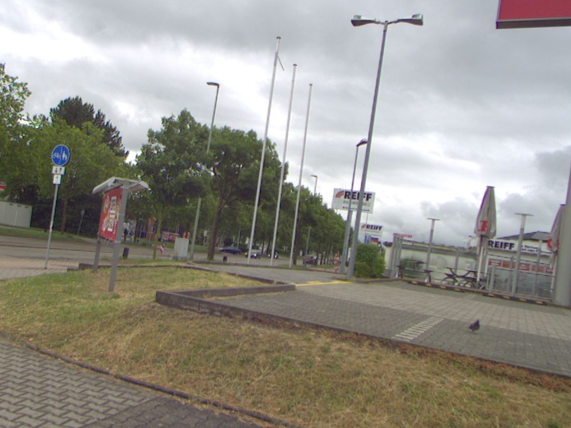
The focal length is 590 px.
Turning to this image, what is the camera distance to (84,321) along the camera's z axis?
21.8 ft

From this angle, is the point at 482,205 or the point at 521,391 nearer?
the point at 521,391

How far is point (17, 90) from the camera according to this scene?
44.3 m

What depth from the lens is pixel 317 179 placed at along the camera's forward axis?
69.4 m

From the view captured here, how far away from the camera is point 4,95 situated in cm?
4413

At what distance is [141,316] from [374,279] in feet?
42.4

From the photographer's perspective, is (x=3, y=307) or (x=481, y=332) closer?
(x=3, y=307)

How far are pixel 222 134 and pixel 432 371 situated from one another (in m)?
33.4

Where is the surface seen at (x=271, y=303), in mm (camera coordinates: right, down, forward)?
(-217, 1248, 8576)

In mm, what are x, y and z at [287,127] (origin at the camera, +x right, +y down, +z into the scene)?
(-6, -3373, 24591)

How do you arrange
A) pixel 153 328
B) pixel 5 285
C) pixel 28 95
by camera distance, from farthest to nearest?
pixel 28 95 → pixel 5 285 → pixel 153 328

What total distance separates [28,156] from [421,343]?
4467 centimetres

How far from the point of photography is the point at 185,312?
6542 millimetres

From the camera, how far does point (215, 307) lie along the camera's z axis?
646cm

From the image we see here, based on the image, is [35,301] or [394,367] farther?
[35,301]

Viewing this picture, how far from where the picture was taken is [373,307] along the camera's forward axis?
33.7 feet

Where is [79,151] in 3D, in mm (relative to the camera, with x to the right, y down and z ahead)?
(-19746, -5877, 54505)

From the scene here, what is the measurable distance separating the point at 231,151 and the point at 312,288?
910 inches

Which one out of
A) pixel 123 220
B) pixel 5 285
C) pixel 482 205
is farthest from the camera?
pixel 482 205

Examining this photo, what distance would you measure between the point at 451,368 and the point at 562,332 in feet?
20.3

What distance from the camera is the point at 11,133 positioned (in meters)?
43.2

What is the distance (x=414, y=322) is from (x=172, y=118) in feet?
74.5

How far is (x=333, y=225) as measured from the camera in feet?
202
